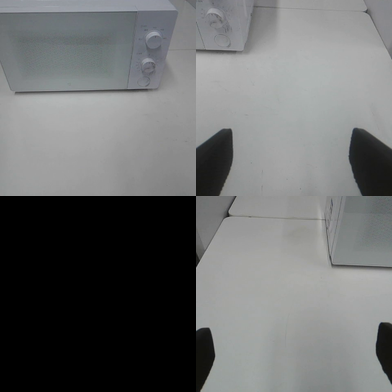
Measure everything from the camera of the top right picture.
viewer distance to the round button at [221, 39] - 47.4cm
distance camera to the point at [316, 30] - 60.5cm
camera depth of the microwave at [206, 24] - 44.1cm
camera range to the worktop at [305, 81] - 47.2cm
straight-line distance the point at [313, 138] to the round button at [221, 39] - 30.9cm
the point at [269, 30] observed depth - 59.1cm
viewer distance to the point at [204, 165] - 8.3cm
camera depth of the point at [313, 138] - 38.4cm
